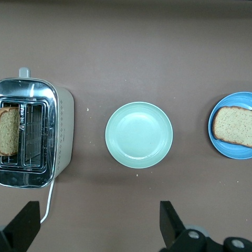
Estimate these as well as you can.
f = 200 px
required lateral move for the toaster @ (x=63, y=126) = left
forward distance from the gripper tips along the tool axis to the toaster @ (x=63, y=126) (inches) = 13.4
